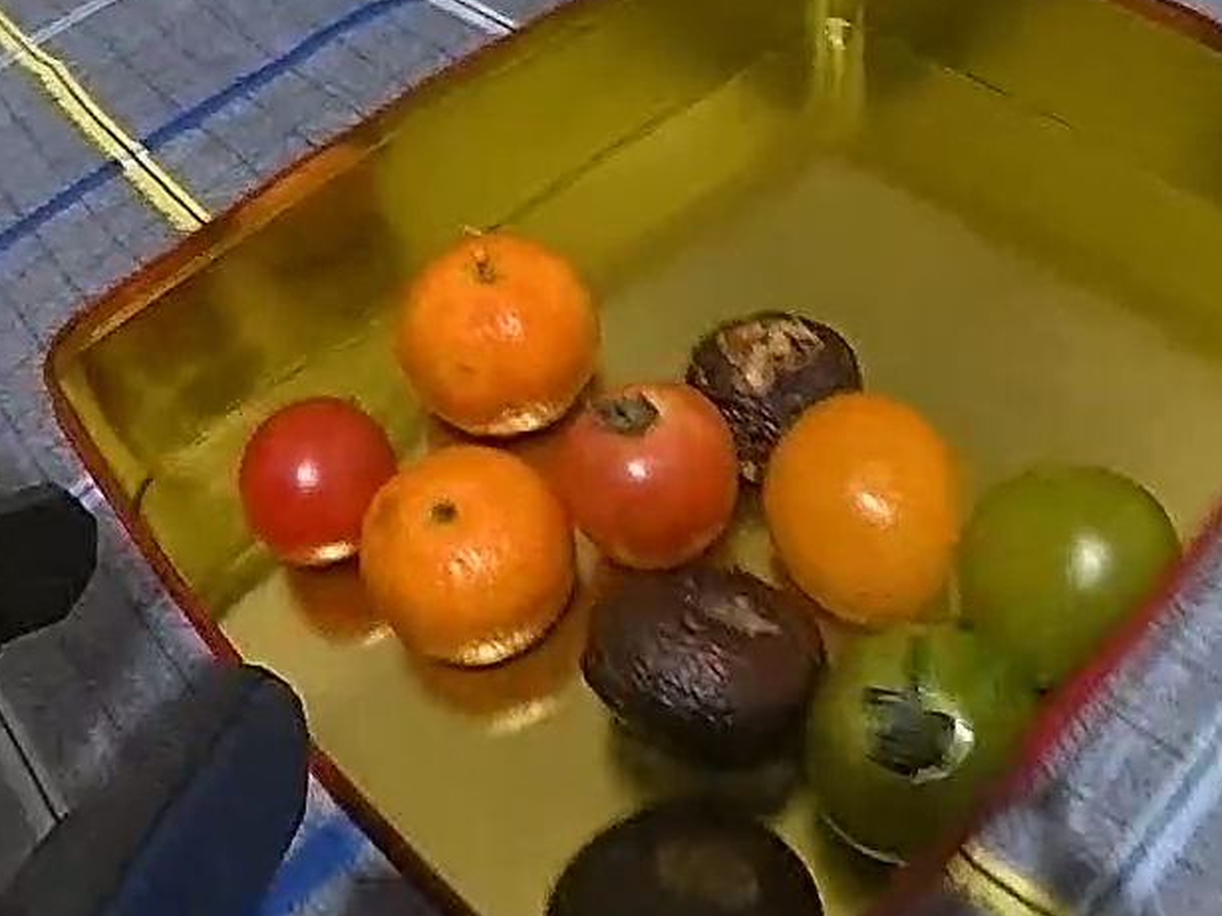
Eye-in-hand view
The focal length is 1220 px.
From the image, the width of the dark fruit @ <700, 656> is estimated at 3.6 centimetres.
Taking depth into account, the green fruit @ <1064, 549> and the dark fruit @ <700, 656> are 6.0 centimetres apart.
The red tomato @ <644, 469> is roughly 3.0 centimetres across.
